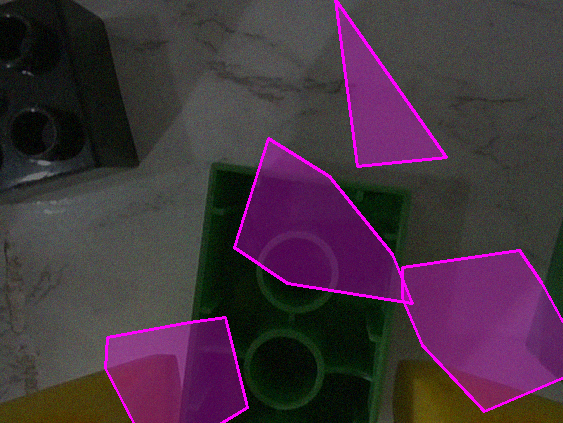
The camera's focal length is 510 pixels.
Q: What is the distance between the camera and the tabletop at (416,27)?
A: approximately 98 mm
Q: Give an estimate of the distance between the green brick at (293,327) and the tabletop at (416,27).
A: approximately 61 mm
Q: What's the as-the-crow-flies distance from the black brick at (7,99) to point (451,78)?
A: approximately 81 mm
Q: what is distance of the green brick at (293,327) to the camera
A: approximately 84 mm
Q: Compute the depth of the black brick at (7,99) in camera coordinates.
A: approximately 86 mm
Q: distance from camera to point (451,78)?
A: approximately 98 mm
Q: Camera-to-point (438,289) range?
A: approximately 101 mm
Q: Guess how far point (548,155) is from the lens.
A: approximately 97 mm
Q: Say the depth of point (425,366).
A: approximately 87 mm
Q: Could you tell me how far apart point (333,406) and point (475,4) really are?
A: approximately 81 mm
